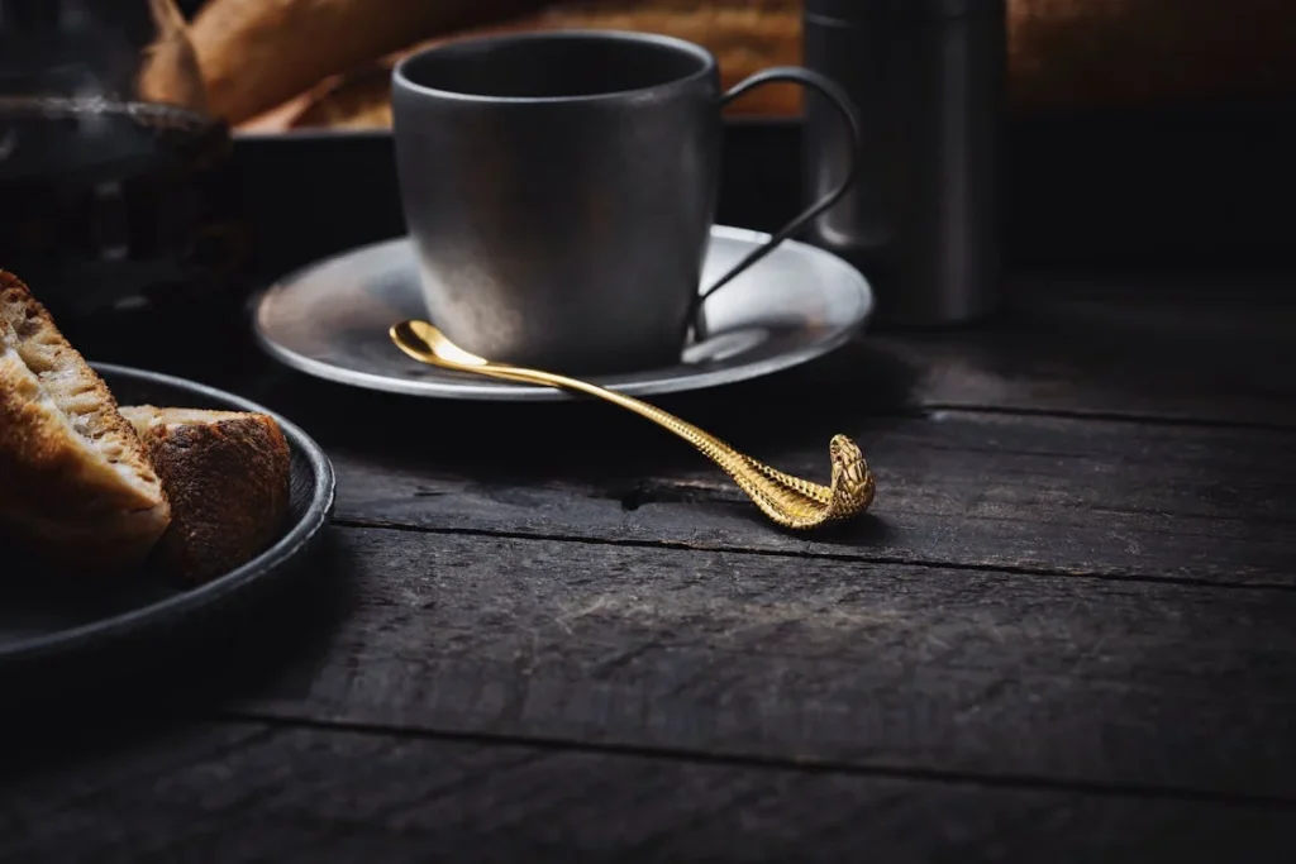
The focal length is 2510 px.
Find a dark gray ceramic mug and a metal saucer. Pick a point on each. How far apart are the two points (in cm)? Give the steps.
Dark gray ceramic mug: at (571, 191), depth ≈ 57.1 cm
Metal saucer: at (387, 292), depth ≈ 65.2 cm
Gap in the image plane ≈ 5.3 cm
Depth gap = 65.2 - 57.1 = 8.1 cm
Straight-line distance = √(gap in the image plane² + depth gap²) = √(5.3² + 8.1²) = 9.7 cm
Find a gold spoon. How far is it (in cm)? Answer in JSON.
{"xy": [738, 466], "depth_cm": 54.5}
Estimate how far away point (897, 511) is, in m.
0.541
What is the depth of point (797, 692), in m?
0.470
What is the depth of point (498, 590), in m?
0.507
